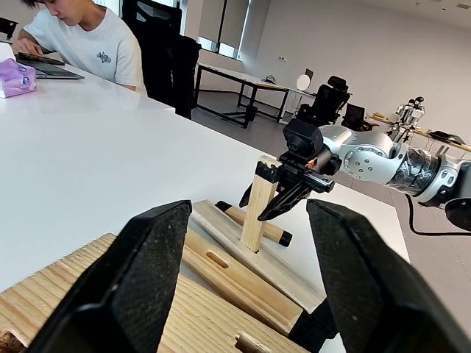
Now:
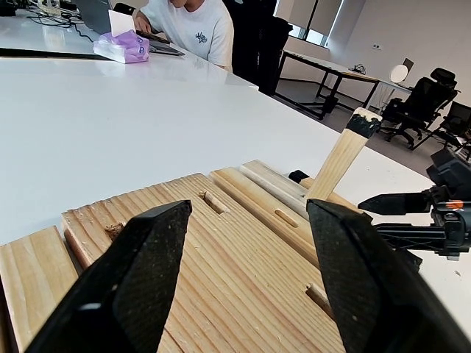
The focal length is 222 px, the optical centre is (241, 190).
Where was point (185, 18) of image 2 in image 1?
[81, 36]
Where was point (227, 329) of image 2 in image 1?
out of view
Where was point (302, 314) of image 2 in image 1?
out of view
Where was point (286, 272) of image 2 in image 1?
[215, 330]
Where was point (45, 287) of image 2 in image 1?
out of view
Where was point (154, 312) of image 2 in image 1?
on the gripper
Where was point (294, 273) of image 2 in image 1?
[223, 327]
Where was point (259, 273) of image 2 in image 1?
[185, 342]
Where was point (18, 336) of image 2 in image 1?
out of view
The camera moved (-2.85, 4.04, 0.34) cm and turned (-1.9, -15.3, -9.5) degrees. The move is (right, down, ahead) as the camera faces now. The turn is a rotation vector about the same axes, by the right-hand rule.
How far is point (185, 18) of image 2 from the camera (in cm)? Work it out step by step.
In image 1: (81, 36)
Lens distortion: small
With the camera's turn undone = (81, 36) rotated by (1.9, 15.3, 9.5) degrees = (179, 27)
Parallax in y = 27 − 18 = 9 px, too small to triangulate
Depth by eye ≈ 100.5 cm
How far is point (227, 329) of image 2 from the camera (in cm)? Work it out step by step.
In image 1: out of view, so can't triangulate
Depth by eye ≈ 14.1 cm
